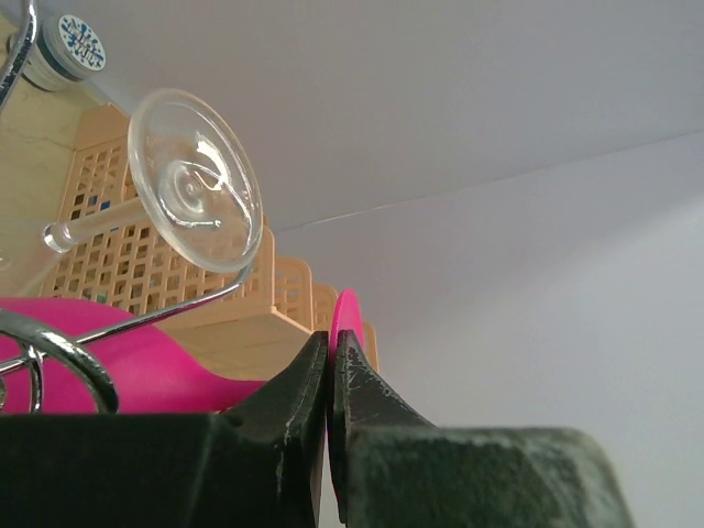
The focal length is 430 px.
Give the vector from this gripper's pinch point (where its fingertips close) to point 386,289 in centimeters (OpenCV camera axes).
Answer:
(6.6, 1.9, 70.9)

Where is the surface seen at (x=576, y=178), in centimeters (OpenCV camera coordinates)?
(41.9, -17.0, 81.1)

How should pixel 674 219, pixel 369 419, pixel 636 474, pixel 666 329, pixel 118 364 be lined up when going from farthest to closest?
1. pixel 674 219
2. pixel 666 329
3. pixel 636 474
4. pixel 118 364
5. pixel 369 419

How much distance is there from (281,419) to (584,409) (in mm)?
743

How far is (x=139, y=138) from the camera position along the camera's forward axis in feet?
0.44

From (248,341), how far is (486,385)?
0.48m

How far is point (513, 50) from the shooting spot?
592 millimetres

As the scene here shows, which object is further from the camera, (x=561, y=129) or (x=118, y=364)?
(x=561, y=129)

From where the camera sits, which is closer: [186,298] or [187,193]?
[187,193]

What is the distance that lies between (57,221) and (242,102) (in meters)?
0.31

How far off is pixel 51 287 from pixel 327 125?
1.482 ft

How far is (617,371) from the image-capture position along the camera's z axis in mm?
686

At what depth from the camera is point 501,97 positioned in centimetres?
67.0

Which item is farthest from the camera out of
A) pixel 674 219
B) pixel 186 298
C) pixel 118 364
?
pixel 674 219

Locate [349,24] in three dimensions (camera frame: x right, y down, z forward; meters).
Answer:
(-0.011, -0.312, 0.545)

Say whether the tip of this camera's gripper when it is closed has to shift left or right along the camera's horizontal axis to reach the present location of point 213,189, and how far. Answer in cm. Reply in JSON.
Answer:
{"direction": "left", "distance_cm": 4.9}

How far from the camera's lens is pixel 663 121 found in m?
0.74

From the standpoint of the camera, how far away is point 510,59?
607mm

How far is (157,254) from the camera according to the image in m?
0.41

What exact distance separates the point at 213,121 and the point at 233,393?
0.11 metres

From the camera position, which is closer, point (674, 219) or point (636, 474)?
point (636, 474)

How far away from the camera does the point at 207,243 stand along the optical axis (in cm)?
15.6

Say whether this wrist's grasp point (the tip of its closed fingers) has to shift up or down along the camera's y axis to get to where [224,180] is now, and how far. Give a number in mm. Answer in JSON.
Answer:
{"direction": "up", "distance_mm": 61}

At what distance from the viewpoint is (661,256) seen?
72.0 cm

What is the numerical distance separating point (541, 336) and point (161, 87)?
72.0 cm

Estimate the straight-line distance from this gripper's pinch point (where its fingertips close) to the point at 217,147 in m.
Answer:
0.09

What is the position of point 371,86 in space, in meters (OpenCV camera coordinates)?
(0.020, -0.270, 0.634)
